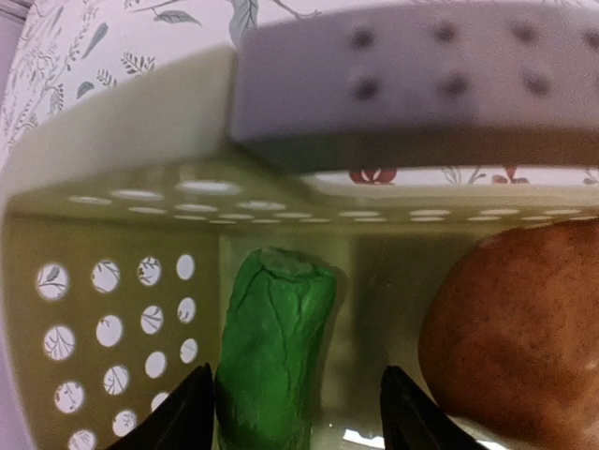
From where this photo was taken, how far away is the green vegetable @ <273, 347>?
(A) 354mm
(B) 213mm
(C) 129mm
(D) 78mm
=> D
what depth is point <237, 392> at
(A) 80mm
(B) 43mm
=> A
Point <249, 181> further away than point <139, 324>?
(A) Yes
(B) No
=> B
